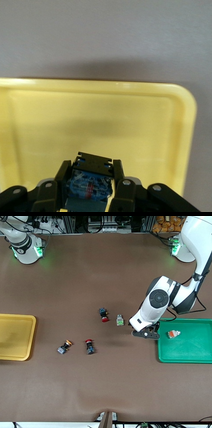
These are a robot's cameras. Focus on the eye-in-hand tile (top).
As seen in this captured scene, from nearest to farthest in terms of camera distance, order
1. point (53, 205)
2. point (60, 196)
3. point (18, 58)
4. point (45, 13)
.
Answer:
1. point (53, 205)
2. point (60, 196)
3. point (45, 13)
4. point (18, 58)

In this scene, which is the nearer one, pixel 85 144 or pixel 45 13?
pixel 45 13

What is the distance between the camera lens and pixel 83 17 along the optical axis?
0.823 ft

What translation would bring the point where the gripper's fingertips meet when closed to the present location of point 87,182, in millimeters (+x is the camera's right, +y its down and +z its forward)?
(-1, 0, -29)

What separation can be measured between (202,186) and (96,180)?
0.241 m

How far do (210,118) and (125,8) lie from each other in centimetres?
20.4

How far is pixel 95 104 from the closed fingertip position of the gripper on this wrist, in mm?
135

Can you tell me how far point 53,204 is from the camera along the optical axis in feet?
0.292

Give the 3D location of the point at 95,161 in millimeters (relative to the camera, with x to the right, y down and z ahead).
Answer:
(-10, 51, 157)

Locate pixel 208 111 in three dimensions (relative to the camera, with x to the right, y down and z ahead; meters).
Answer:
(0.153, 0.008, 0.256)

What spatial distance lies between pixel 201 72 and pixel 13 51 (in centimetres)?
29.5

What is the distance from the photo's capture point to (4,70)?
0.964 feet

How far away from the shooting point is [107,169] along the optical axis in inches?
5.72

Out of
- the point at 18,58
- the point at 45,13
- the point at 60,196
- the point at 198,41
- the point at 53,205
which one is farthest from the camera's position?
the point at 18,58

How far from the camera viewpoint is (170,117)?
26.5 cm

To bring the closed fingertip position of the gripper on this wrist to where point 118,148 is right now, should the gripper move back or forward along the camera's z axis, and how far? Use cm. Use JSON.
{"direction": "forward", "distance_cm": 13.3}

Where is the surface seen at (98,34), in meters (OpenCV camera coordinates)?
(-0.011, -0.106, 0.253)

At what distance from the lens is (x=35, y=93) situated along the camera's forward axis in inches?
11.66

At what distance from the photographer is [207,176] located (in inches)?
11.12

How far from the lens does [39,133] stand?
0.316 meters

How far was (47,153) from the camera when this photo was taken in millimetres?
324

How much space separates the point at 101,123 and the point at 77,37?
0.467 feet

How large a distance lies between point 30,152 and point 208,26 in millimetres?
360

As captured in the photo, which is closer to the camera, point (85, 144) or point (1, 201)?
point (1, 201)

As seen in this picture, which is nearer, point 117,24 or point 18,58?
point 117,24

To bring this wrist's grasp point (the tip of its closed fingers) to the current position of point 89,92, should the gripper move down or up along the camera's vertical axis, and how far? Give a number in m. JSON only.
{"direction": "up", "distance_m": 0.083}
